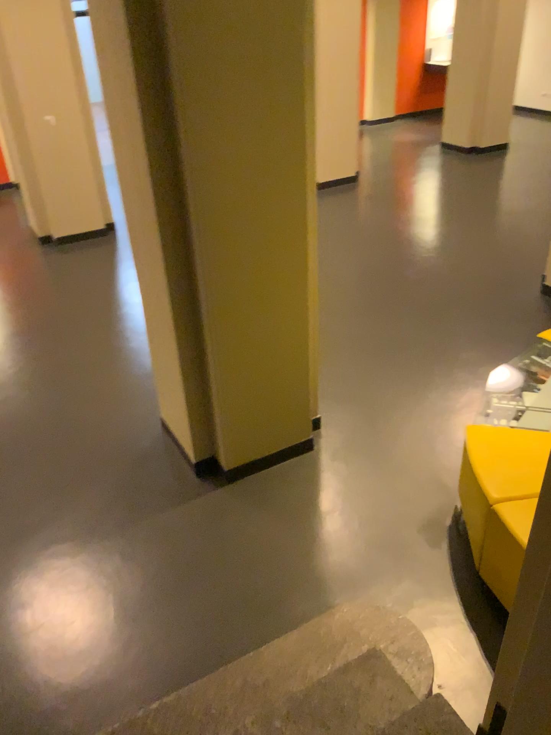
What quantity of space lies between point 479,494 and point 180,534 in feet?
4.70

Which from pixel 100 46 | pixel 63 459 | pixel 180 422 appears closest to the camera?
pixel 100 46

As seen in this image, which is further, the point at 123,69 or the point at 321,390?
the point at 321,390

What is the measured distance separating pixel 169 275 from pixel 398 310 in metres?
2.57

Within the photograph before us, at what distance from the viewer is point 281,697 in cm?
209

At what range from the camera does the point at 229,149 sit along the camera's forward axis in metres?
2.49

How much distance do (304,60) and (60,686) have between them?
2671 millimetres

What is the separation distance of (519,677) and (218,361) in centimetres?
200

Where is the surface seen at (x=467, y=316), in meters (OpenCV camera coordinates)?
(1.51, -0.34, 4.77)

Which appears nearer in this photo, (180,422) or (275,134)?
(275,134)

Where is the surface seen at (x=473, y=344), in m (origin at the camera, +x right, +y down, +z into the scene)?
(1.43, -0.11, 4.41)

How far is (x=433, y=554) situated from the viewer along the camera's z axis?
9.36 ft

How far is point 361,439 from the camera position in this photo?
141 inches

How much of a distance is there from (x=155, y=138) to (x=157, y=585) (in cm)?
194

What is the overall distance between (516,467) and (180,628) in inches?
61.3

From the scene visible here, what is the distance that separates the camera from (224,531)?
304 cm

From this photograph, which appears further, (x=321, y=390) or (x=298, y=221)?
(x=321, y=390)

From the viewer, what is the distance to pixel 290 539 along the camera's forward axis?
2967mm

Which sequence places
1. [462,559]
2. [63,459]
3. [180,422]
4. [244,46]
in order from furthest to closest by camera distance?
[63,459], [180,422], [462,559], [244,46]

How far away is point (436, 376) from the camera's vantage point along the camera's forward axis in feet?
13.4

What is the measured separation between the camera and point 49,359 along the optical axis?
4.53 m

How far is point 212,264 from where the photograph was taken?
8.87 feet

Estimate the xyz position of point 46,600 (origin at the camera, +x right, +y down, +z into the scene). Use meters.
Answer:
(-1.02, 1.08, 2.74)
